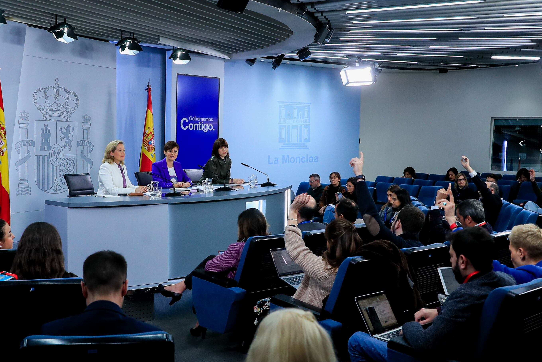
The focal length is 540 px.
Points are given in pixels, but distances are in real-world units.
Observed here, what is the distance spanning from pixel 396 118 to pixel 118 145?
33.5 ft

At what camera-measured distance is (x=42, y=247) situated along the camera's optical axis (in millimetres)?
3061

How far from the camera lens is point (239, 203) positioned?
7.46 m

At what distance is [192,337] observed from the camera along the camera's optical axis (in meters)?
4.75

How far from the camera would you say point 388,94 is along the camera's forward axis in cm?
1532

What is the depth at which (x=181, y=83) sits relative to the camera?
1074 centimetres

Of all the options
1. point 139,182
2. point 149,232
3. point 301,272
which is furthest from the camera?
point 139,182

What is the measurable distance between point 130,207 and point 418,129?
35.3ft

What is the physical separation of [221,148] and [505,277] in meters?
5.71

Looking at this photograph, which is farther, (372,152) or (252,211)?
(372,152)

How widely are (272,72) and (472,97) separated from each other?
5.21 meters

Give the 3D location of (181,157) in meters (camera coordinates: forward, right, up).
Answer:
(10.88, -1.84, 0.49)

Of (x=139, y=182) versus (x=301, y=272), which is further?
(x=139, y=182)

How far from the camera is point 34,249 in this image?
3047 mm

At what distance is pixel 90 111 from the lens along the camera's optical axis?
365 inches

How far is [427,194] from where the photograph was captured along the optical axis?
11.0 meters

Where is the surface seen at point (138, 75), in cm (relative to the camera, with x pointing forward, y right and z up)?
(1013, -253, 201)

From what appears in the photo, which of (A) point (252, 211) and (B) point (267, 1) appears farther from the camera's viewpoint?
(B) point (267, 1)

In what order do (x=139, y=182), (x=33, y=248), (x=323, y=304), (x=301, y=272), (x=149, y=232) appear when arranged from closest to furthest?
(x=33, y=248)
(x=323, y=304)
(x=301, y=272)
(x=149, y=232)
(x=139, y=182)

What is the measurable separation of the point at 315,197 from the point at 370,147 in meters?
5.59

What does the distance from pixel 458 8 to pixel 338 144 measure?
7.51 meters

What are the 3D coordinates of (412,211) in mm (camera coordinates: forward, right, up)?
(4874, 1202, -262)

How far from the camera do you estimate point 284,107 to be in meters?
13.4
